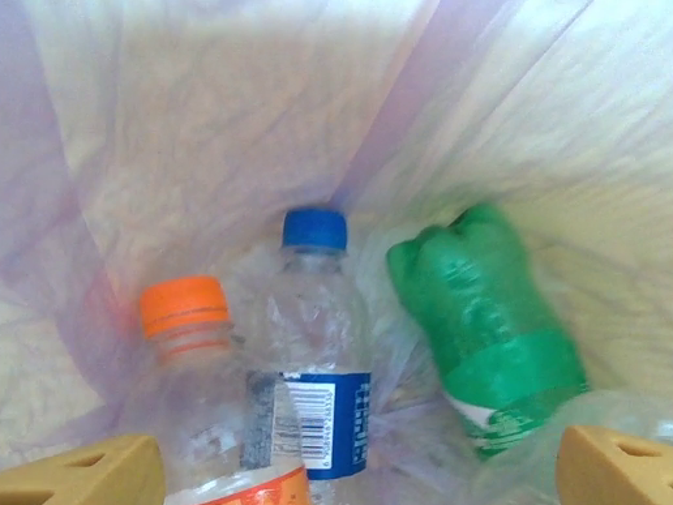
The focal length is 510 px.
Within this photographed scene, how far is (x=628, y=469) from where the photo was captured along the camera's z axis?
0.232ft

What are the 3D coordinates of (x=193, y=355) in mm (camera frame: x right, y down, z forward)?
(-47, 34, 166)

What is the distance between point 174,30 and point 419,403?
0.686 feet

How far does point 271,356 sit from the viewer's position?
8.86 inches

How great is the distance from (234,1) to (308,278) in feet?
0.49

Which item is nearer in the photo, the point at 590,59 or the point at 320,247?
the point at 590,59

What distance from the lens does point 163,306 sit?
169mm

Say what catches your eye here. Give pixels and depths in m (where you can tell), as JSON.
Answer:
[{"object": "blue-capped clear bottle", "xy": [317, 347]}, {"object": "orange-capped bottle", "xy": [200, 386]}, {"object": "green bottle", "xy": [493, 328], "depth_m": 0.213}]

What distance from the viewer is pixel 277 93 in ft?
0.42

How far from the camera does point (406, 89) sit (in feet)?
0.43

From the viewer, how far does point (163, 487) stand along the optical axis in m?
0.10

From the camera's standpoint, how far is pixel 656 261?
186 mm

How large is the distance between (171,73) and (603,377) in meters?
0.21

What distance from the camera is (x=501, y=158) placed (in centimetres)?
17.7

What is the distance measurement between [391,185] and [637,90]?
0.09 metres

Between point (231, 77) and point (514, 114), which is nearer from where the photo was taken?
point (231, 77)

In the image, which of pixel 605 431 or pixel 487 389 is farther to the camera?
pixel 487 389

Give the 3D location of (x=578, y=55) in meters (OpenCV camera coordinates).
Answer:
(0.056, -0.045, 0.115)
